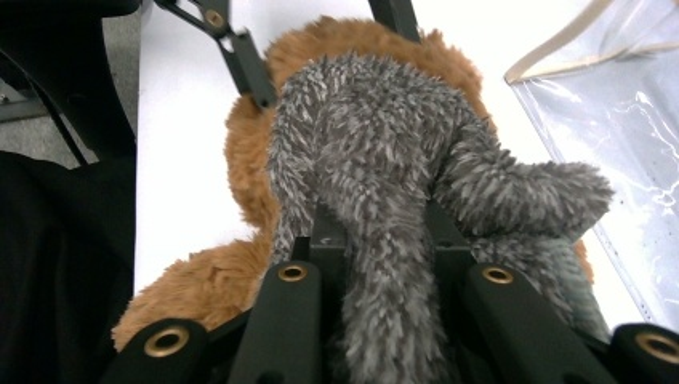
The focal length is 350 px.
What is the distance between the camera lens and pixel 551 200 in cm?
9.1

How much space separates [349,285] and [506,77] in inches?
11.00

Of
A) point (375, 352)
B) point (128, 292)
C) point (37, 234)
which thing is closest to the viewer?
point (375, 352)

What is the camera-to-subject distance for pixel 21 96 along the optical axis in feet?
3.719

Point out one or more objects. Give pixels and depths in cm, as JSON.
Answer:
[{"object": "grey cloth", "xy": [361, 136], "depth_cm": 9.4}]

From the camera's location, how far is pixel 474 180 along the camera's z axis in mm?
96

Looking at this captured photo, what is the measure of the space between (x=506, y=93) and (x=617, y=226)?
0.127 m

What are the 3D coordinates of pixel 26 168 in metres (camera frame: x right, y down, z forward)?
(-0.271, -0.020, 0.300)

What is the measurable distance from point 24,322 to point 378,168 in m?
0.272

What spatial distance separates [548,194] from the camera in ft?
0.301

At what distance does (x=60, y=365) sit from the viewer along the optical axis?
234 mm

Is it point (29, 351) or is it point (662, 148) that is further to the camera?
point (662, 148)

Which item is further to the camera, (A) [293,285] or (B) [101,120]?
(B) [101,120]

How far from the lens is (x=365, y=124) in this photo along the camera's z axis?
3.80 inches

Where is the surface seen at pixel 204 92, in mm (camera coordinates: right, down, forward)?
(-110, -82, 283)

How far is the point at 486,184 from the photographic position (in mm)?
94

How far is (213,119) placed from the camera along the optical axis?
0.888 feet

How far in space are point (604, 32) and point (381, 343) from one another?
0.389 metres
